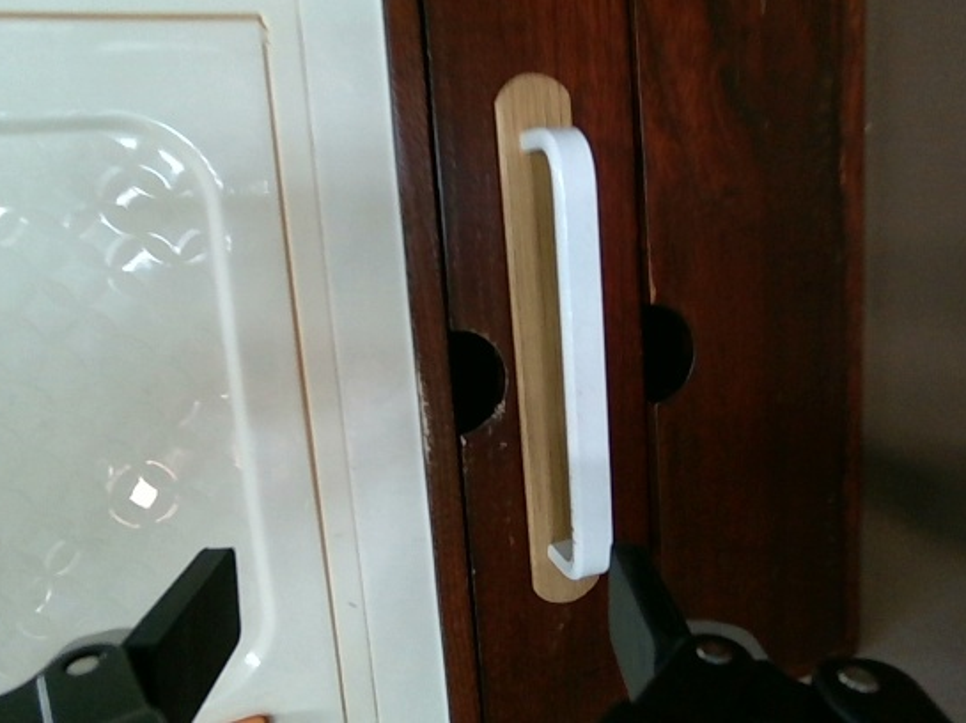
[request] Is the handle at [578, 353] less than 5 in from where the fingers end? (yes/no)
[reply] Yes.
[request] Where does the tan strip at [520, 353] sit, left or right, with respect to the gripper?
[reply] Right.
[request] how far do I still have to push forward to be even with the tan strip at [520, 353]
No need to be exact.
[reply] Around 10 cm.
